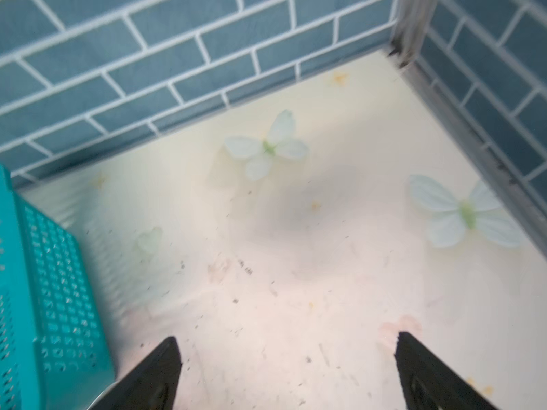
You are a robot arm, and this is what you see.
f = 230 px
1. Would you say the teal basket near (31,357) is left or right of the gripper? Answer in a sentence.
Compared with the jaws, the teal basket near (31,357) is off to the left.
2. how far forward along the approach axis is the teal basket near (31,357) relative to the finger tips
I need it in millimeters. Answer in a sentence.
Along the gripper's pointing direction, the teal basket near (31,357) lies ahead of the fingertips by 34 mm.
